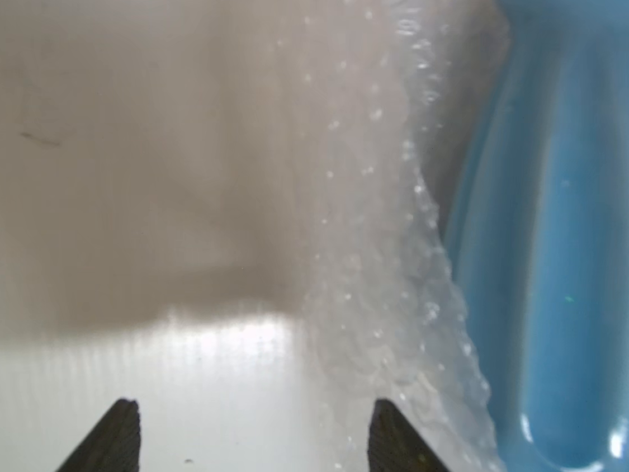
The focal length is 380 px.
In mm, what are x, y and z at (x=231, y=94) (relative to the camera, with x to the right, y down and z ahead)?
(-24, -39, 104)

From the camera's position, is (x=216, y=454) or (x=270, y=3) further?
(x=216, y=454)

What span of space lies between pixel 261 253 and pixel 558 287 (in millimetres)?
79

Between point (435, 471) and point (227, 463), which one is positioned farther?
point (227, 463)

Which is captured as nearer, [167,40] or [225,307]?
[167,40]

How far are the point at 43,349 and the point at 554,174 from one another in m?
0.154

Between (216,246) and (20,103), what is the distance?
0.067 metres

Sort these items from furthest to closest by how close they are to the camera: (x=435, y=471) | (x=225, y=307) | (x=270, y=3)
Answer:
(x=225, y=307) → (x=270, y=3) → (x=435, y=471)

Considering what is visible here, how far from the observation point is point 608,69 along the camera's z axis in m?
0.105

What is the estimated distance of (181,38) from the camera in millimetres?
96

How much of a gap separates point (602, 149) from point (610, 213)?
15 millimetres

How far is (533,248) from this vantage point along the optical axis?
10.7 centimetres

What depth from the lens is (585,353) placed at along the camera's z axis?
10.7 centimetres

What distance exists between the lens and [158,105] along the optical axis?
0.099 meters

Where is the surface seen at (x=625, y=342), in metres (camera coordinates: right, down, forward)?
(0.073, 0.023, 0.106)

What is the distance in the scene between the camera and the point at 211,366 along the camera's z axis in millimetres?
128

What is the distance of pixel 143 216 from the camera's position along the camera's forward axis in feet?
0.352

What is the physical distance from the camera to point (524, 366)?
110mm

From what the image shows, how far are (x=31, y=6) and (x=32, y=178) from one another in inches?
1.70

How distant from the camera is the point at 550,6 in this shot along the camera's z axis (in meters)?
0.106

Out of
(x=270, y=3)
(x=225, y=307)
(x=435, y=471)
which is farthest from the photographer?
(x=225, y=307)

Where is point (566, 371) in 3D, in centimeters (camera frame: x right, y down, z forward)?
(6.1, 3.1, 10.8)

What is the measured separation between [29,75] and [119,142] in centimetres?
2.8
